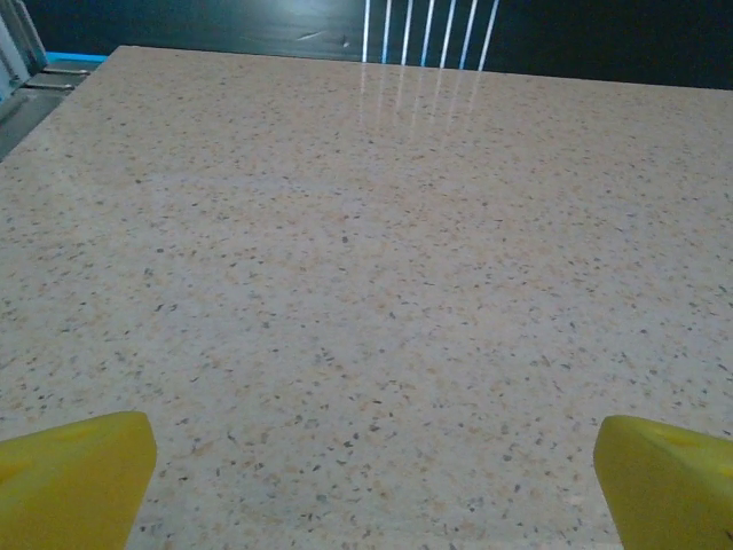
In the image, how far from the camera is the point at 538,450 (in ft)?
0.576

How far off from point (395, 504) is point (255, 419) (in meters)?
0.063

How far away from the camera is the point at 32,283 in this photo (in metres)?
0.217

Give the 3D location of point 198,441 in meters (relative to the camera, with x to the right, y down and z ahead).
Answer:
(-0.064, 0.064, 0.170)

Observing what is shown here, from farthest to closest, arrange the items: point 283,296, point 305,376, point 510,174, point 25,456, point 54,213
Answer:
point 510,174 > point 54,213 > point 283,296 > point 305,376 > point 25,456

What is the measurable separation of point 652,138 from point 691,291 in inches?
6.88

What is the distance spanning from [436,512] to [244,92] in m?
0.339

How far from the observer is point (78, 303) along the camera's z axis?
21.1 centimetres

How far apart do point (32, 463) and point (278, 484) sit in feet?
0.347

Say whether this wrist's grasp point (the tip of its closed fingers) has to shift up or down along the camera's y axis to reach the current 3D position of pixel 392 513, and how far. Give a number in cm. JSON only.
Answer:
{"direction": "down", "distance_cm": 5.1}

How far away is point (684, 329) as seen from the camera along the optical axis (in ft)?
0.729

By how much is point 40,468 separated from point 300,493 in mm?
108

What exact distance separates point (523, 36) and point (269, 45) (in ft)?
0.781

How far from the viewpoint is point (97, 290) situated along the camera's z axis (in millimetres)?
217

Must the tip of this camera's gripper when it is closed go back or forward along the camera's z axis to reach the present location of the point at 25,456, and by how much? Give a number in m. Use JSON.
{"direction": "back", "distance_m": 0.022}

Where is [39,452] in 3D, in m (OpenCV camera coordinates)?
(-0.054, 0.029, 0.073)

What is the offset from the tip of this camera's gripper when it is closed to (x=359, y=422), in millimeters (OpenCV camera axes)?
(-4, 25, 87)

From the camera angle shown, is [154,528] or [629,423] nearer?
[629,423]

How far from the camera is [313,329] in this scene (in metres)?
0.209

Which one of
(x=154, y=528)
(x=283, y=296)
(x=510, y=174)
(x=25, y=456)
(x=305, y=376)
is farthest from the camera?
(x=510, y=174)

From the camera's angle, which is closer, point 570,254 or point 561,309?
point 561,309

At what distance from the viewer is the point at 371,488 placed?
0.534 feet

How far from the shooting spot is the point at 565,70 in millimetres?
429

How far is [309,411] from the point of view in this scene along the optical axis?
18.1 cm

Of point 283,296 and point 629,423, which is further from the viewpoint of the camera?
point 283,296

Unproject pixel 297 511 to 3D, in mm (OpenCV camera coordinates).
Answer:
(-24, 83, 156)

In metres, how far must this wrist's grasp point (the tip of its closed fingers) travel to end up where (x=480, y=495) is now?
0.094
